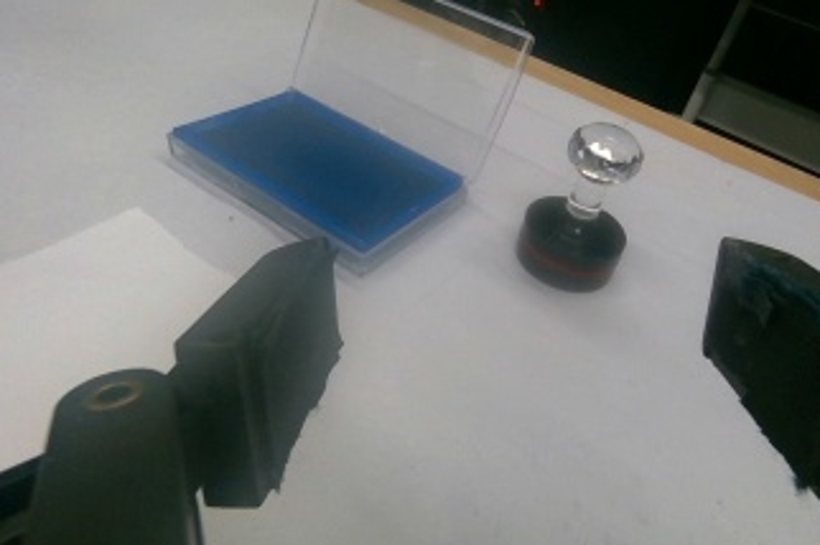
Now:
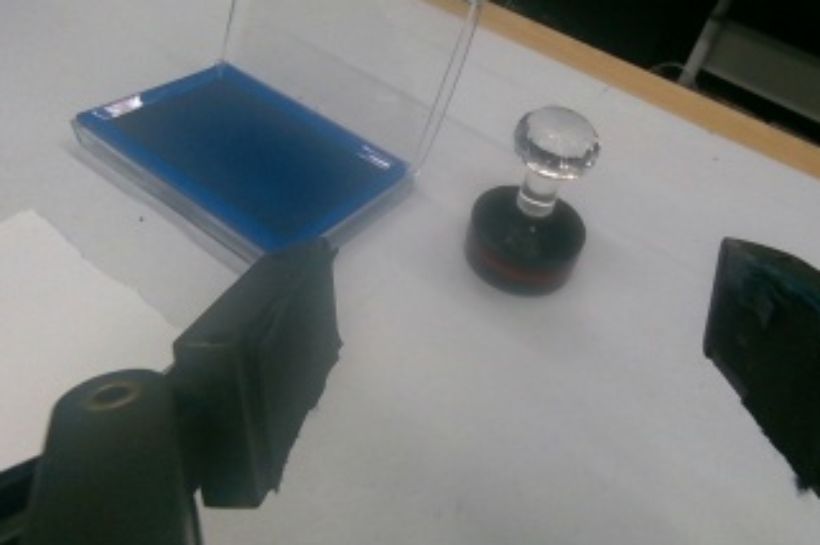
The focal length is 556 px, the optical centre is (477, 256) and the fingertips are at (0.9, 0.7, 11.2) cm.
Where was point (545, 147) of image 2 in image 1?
[597, 152]
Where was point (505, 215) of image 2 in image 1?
[555, 219]
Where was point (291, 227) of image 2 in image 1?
[366, 227]
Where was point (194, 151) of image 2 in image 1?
[275, 161]
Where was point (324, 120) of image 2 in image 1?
[386, 139]
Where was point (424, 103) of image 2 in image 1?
[476, 127]
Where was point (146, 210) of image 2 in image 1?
[234, 211]
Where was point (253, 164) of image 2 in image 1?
[328, 173]
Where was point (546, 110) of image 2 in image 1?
[595, 125]
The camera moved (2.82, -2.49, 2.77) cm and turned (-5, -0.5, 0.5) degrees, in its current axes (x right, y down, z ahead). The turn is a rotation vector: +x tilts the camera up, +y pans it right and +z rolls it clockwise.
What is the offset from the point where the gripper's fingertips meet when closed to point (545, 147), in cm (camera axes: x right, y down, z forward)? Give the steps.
Same point in image 1: (597, 152)
Lens distortion: small
With the camera's turn undone = (597, 152) rotated by (5, 0.5, -0.5) degrees = (603, 99)
Disparity in x = 603 − 545 = 58 px
Pixels from centre = 603 − 477 = 126 px
Depth = (focal length × move right − pixels from centre × move ahead) ÷ disparity = (556 × 2.82 − 126 × 2.77) ÷ 58 = (1567.92 − 349.02) ÷ 58 = 1218.9 ÷ 58 = 21.0 cm
Right of the camera = (x − centre x) × depth ÷ focal length = (545 − 477) × 21.0 ÷ 556 = 2.6 cm
Down from the camera = (y − centre y) × depth ÷ focal length = (147 − 256) × 21.0 ÷ 556 = -4.1 cm
From the fingertips = (right, down, depth) − fingertips = (2.6, -4.1, 21.0) − (0.9, 0.7, 11.2) = (1.7, -4.8, 9.8) cm
If I closed now, would that point be between the fingertips? no
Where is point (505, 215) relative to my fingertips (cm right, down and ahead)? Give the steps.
Same point in image 1: (555, 219)
Lens distortion: small
With the camera's turn undone = (555, 219) rotated by (5, 0.5, -0.5) degrees = (560, 169)
Disparity in x = 560 − 505 = 55 px
Pixels from centre = 560 − 477 = 83 px
Depth = (focal length × move right − pixels from centre × move ahead) ÷ disparity = (556 × 2.82 − 83 × 2.77) ÷ 55 = (1567.92 − 229.91) ÷ 55 = 1338.01 ÷ 55 = 24.3 cm
Right of the camera = (x − centre x) × depth ÷ focal length = (505 − 477) × 24.3 ÷ 556 = 1.2 cm
Down from the camera = (y − centre y) × depth ÷ focal length = (215 − 256) × 24.3 ÷ 556 = -1.8 cm
From the fingertips = (right, down, depth) − fingertips = (1.2, -1.8, 24.3) − (0.9, 0.7, 11.2) = (0.3, -2.5, 13.1) cm
If I closed now, would that point be between the fingertips? no
